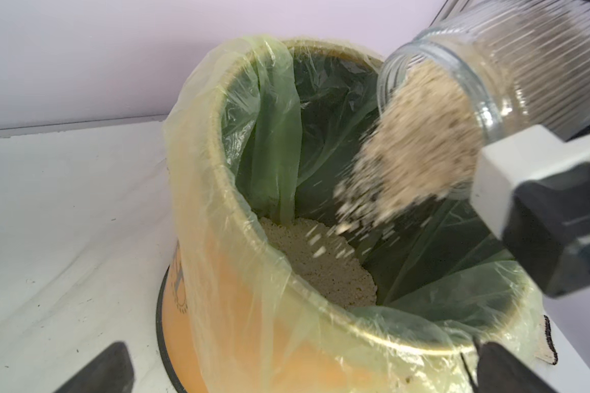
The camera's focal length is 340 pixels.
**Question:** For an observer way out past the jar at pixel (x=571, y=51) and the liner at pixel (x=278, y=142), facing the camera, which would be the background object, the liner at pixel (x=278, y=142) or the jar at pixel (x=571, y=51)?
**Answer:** the jar

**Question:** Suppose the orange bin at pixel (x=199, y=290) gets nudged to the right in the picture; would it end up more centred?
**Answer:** yes

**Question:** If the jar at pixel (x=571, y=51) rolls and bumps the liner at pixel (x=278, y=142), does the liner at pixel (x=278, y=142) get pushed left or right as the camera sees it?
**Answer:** left

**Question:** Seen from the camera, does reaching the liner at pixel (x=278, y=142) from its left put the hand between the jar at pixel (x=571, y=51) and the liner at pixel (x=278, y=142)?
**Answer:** no

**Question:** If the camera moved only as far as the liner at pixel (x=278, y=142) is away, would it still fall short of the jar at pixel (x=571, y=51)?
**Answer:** no

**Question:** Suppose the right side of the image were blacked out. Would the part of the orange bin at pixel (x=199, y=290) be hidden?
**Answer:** no

